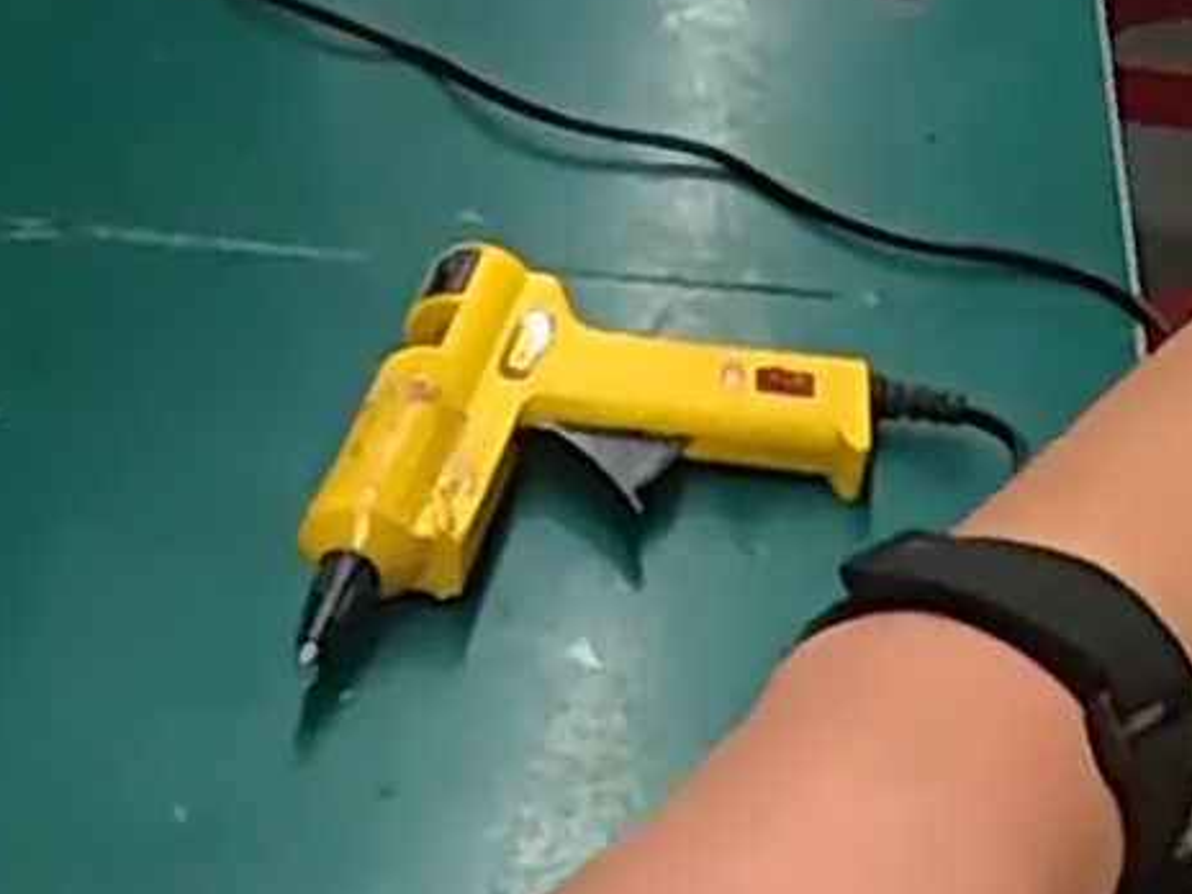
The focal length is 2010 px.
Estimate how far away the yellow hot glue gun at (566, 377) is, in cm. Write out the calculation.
Edges: (298, 549), (870, 365)
Physical size ≈ 15.4 cm
Size in pixels = √((870 - 298)² + (549 - 365)²) = 601 px
Depth = focal length × physical size / size in pixels = 2010 × 15.4 / 601 = 51.5 cm
